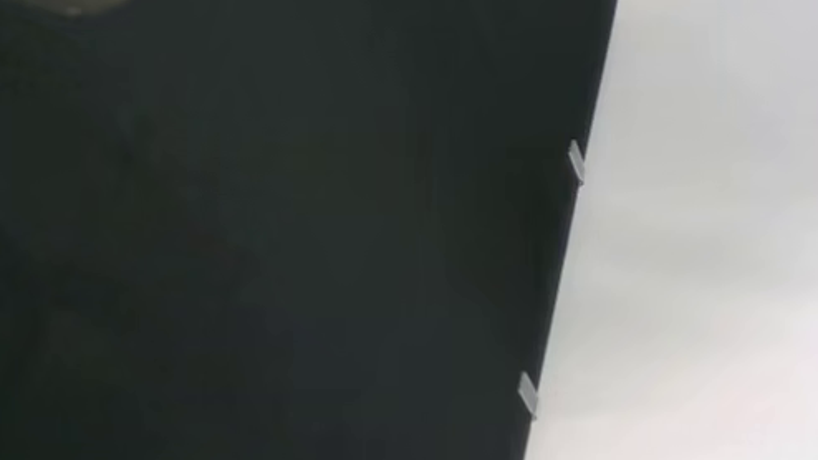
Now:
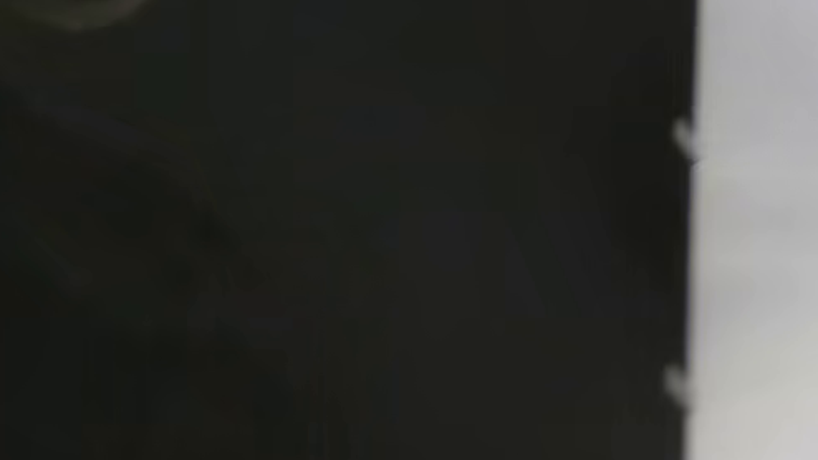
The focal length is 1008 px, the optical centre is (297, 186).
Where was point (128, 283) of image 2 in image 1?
[42, 198]
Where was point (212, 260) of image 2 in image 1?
[129, 191]
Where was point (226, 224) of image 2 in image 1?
[148, 157]
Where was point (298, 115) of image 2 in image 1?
[236, 61]
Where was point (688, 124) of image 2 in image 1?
[582, 146]
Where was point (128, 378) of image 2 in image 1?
[26, 295]
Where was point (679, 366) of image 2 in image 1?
[534, 375]
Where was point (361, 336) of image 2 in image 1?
[258, 295]
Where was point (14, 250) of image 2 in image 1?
out of view
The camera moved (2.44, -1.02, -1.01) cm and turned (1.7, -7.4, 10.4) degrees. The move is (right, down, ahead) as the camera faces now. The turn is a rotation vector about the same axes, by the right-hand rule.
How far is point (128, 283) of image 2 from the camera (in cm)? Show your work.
Same point in image 1: (42, 198)
Lens distortion: small
Corrected for the turn = (42, 198) rotated by (-1.7, 7.4, -10.4) degrees = (185, 260)
Parallax in x = 185 - 128 = 57 px
Pixels from centre = 185 - 297 = -112 px
Depth = (focal length × move right - pixels from centre × move ahead) / parallax = (1008 × 2.44 - (-112) × (-1.01)) / 57 = (2459.52 - 113.12) / 57 = 2346.4 / 57 = 41.2 cm
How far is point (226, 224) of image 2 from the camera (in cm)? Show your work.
Same point in image 1: (148, 157)
Lens distortion: small
Corrected for the turn = (148, 157) rotated by (-1.7, 7.4, -10.4) degrees = (279, 202)
Parallax in x = 279 - 226 = 53 px
Pixels from centre = 279 - 297 = -18 px
Depth = (focal length × move right - pixels from centre × move ahead) / parallax = (1008 × 2.44 - (-18) × (-1.01)) / 53 = (2459.52 - 18.18) / 53 = 2441.34 / 53 = 46.1 cm
